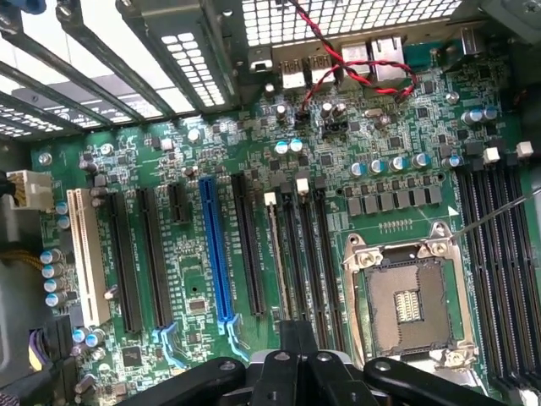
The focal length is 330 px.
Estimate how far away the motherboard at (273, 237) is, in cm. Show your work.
Actual size ≈ 31.7 cm
Opposite edges: (42, 260), (534, 213)
Apparent size = √((534 − 42)² + (260 − 213)²) = 494 px
Depth = focal length × actual size / apparent size = 330 × 31.7 / 494 = 21.2 cm
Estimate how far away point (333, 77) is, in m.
0.20
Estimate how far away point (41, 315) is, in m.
0.21
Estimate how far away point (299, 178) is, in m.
0.21
